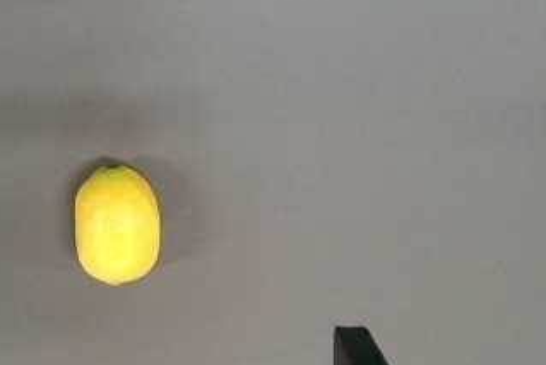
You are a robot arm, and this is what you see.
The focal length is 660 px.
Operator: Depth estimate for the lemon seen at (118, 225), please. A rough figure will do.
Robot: 45 centimeters
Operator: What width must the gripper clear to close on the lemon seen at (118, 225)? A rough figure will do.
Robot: 6 centimeters
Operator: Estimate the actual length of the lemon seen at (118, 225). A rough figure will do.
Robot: 8 centimeters
